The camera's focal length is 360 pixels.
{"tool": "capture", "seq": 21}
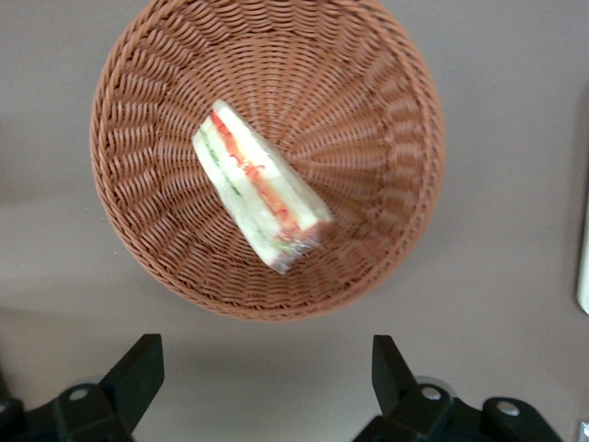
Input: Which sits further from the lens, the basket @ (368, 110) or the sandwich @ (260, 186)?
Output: basket
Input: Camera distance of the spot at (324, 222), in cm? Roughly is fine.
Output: 25
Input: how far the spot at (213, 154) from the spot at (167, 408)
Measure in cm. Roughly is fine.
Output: 33
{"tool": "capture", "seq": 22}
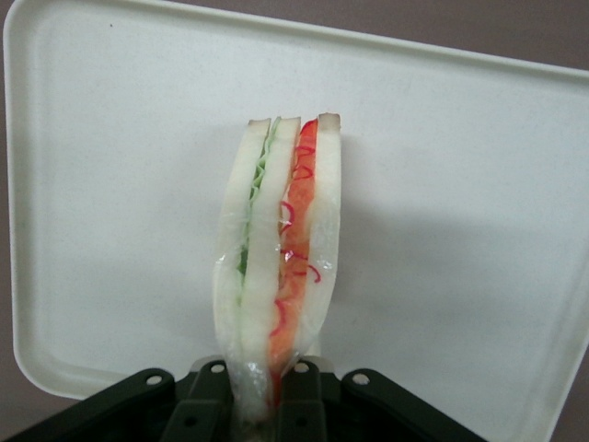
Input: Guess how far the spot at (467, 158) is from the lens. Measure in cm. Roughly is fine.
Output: 21
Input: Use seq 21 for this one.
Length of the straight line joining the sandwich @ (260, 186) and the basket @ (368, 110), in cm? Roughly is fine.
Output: 14
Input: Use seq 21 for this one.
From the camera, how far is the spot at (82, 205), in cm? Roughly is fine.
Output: 36
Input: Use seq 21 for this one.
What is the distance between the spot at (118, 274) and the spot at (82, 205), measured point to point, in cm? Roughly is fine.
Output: 8
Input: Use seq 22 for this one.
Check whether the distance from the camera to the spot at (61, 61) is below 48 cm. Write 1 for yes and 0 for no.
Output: 1
